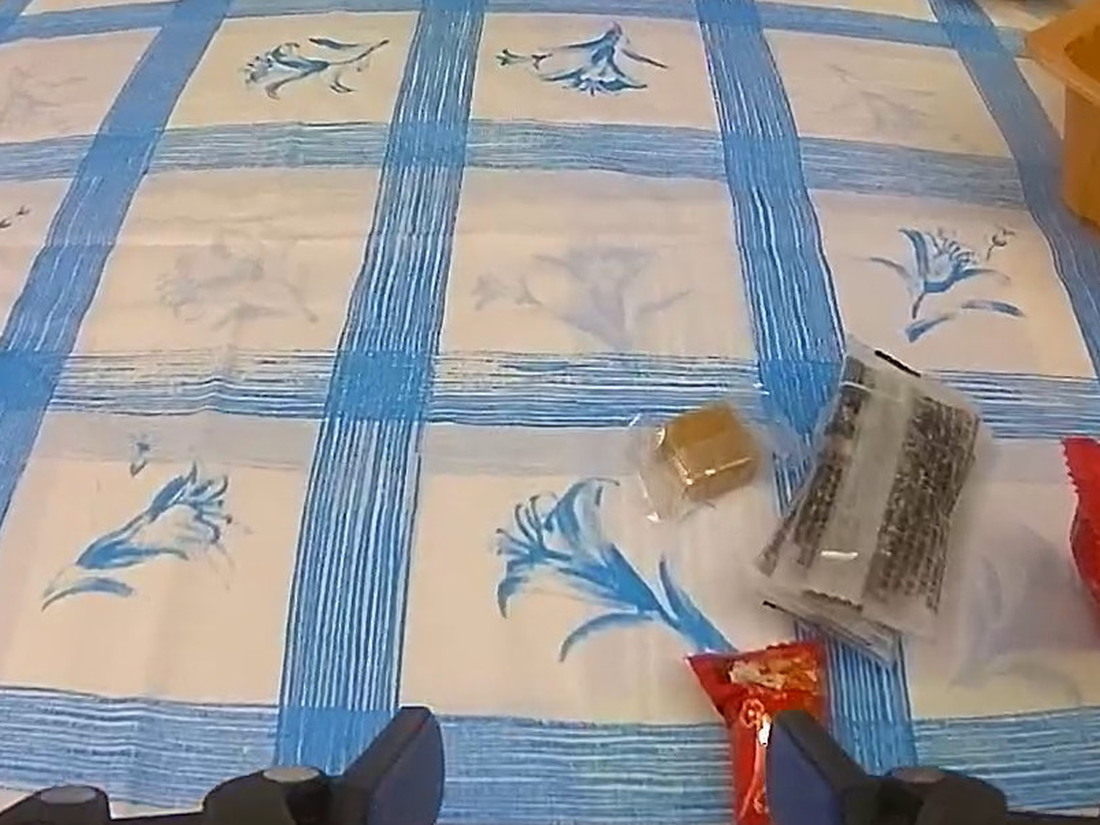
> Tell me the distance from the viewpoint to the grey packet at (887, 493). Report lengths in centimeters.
24.3 cm
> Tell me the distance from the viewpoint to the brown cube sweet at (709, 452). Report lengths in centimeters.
26.0 cm
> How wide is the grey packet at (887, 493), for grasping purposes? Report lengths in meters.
0.041 m
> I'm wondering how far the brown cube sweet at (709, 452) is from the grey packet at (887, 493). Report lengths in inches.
1.8 in
